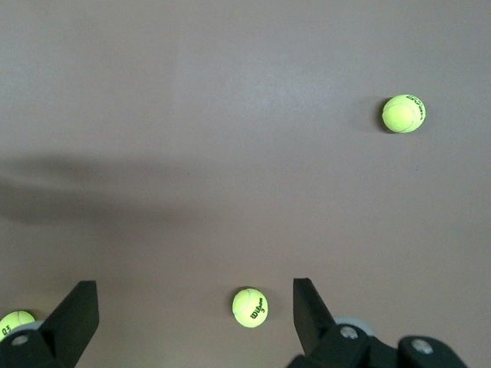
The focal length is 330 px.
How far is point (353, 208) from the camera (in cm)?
63.7
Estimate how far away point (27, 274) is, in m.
0.668
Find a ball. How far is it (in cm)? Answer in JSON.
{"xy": [403, 113], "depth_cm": 55.6}
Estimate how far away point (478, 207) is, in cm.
63.2
